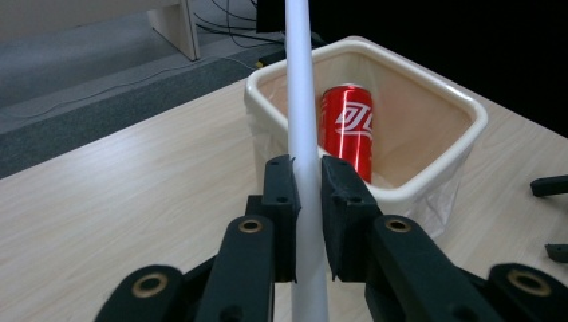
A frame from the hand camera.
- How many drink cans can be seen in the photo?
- One
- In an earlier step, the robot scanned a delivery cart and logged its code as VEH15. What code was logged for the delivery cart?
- The delivery cart's code was logged as VEH15.
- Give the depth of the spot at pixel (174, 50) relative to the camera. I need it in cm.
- Roughly 177.0 centimetres
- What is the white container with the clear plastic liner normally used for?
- Holding trash
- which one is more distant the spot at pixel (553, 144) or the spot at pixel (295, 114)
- The spot at pixel (553, 144)
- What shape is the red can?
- A cylinder
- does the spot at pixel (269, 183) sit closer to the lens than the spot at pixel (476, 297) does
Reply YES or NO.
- NO
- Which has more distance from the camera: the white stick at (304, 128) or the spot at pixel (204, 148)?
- The spot at pixel (204, 148)
